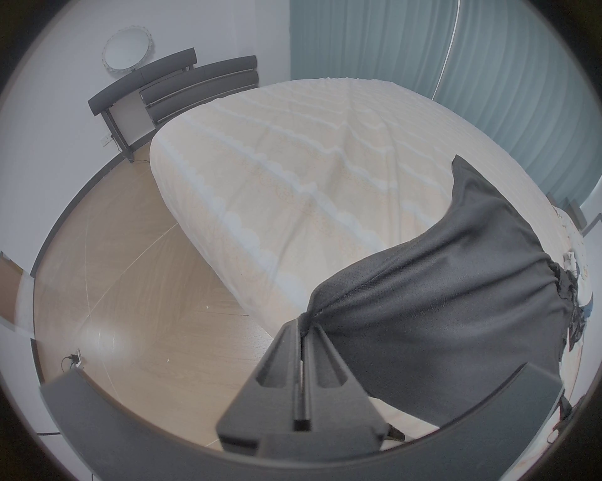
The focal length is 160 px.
please estimate depth for the surface at (241, 185)
A. 16 cm
B. 47 cm
C. 10 cm
D. 28 cm
Answer:
A.
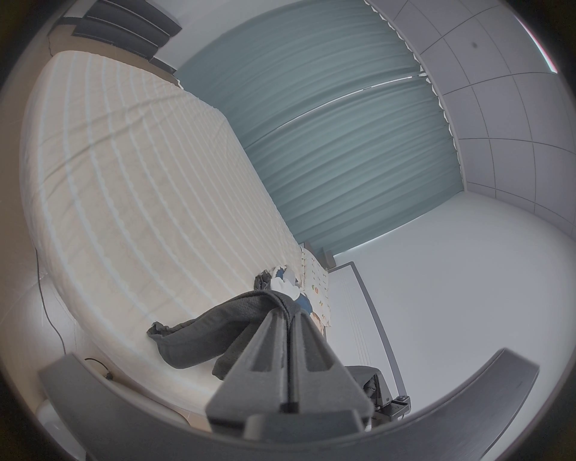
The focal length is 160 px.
please estimate depth for the surface at (192, 119)
A. 22 cm
B. 118 cm
C. 67 cm
D. 38 cm
Answer:
C.
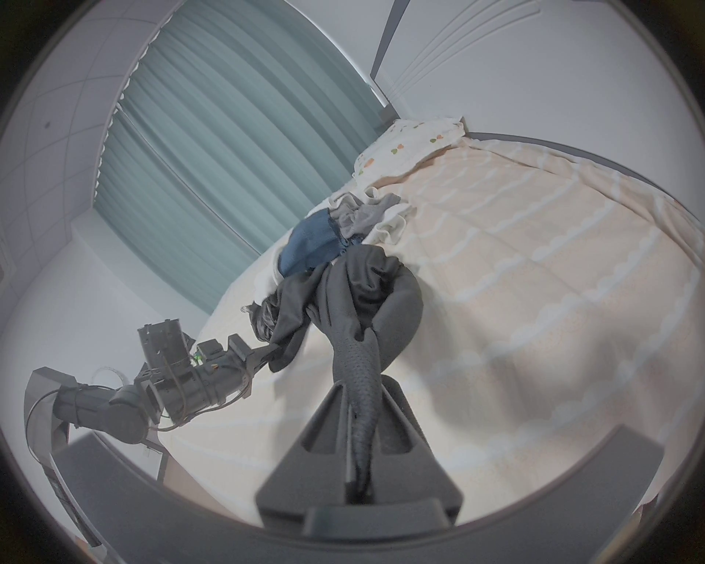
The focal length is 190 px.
please estimate depth for the surface at (244, 139)
A. 13 cm
B. 28 cm
C. 57 cm
D. 118 cm
Answer:
D.
